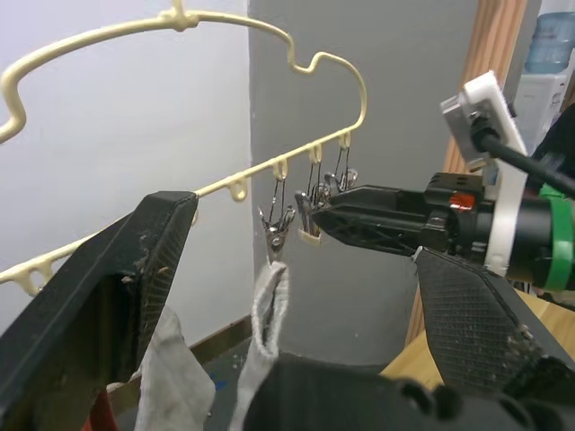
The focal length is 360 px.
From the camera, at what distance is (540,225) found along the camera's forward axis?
6.51 inches

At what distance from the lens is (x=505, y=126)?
0.150 metres

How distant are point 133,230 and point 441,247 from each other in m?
0.157

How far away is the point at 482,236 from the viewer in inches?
6.85

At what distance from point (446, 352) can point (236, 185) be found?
5.52 inches

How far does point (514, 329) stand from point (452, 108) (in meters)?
0.117

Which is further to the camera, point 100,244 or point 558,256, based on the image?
point 558,256

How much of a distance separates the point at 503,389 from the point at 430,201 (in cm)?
13.4

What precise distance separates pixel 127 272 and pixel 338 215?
6.03 inches

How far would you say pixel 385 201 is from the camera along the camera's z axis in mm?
202

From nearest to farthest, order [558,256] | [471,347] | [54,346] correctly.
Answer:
[54,346], [471,347], [558,256]

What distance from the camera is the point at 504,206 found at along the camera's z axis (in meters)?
0.169

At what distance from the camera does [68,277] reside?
0.062 meters

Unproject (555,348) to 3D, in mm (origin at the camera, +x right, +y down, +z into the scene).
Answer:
(48, 24, 63)

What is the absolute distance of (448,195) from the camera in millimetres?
186

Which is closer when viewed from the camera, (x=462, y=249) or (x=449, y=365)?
(x=449, y=365)

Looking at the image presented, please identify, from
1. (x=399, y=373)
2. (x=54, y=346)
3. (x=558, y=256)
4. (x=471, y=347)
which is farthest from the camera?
(x=399, y=373)

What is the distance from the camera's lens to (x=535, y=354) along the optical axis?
0.205 feet

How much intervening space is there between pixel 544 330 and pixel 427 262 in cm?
3.9

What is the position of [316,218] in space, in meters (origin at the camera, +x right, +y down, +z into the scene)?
(0.018, 0.003, 0.212)

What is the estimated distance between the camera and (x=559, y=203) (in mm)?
169

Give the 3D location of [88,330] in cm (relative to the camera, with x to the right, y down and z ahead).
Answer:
(-3.4, 2.0, 6.1)
